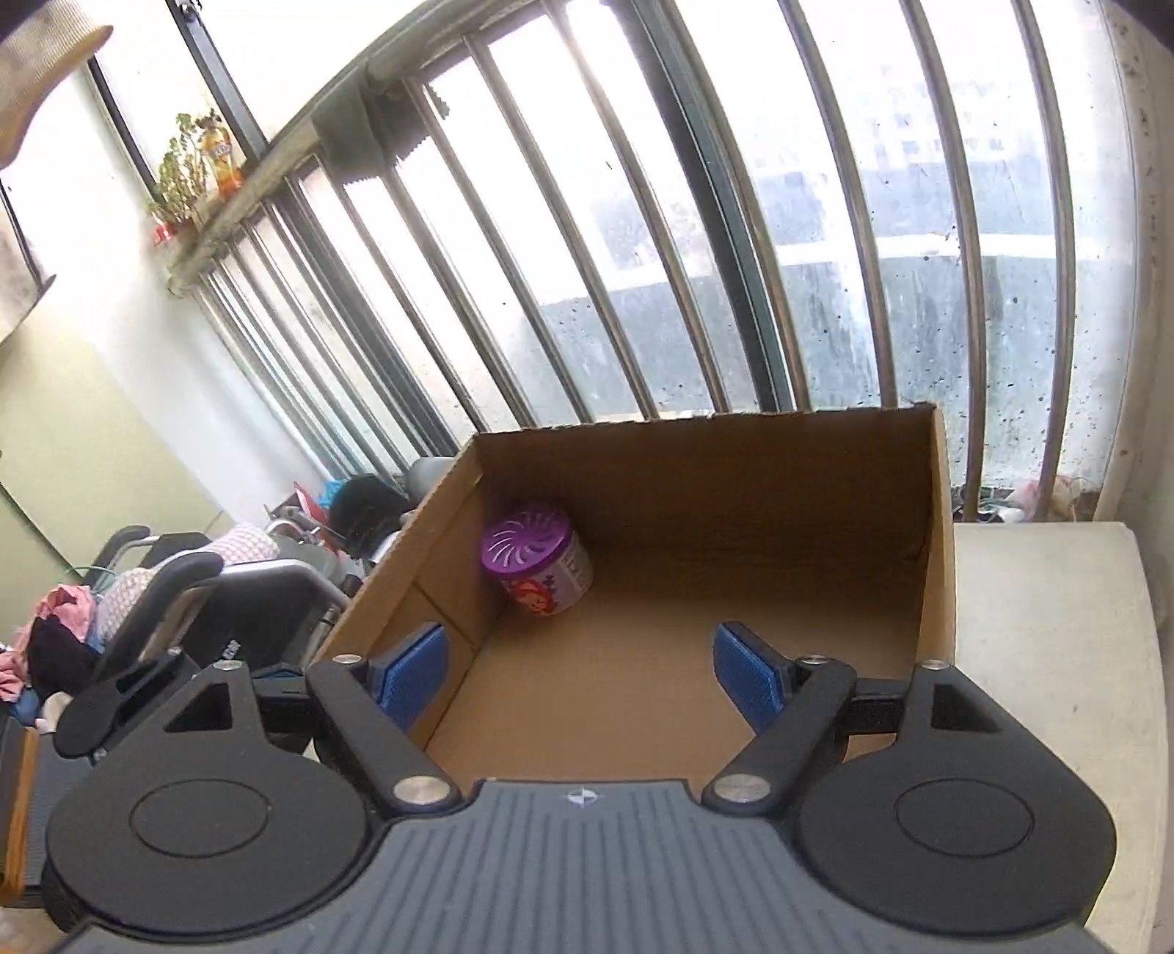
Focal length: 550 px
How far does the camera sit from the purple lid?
Approximately 33.3 centimeters.

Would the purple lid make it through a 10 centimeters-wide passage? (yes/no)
Yes

